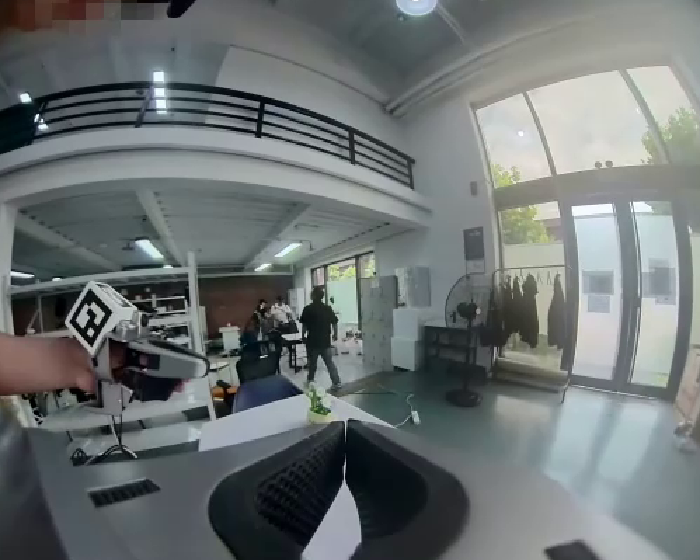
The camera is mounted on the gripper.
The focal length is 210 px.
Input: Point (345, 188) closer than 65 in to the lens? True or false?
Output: false
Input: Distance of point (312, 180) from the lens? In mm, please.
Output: About 2348 mm.
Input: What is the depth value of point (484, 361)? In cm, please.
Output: Looks like 271.6 cm.
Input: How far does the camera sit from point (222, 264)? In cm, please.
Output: 527.3 cm or so.
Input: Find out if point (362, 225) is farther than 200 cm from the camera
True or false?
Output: true
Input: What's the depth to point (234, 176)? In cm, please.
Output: Point (234, 176) sits about 185.0 cm away.
